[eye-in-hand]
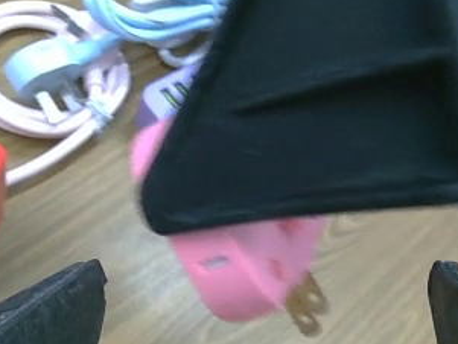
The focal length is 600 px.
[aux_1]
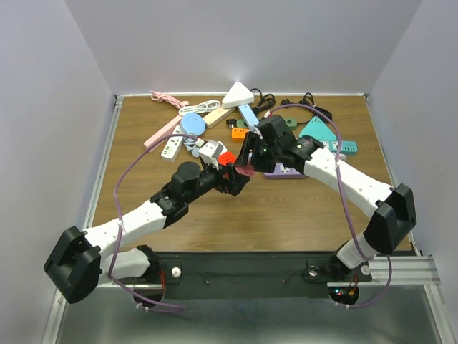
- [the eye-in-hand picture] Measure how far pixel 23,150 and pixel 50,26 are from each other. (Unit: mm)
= 83
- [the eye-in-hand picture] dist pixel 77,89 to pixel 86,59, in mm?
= 24
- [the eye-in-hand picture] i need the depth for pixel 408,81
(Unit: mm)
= 100
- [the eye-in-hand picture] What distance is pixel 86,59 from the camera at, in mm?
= 337
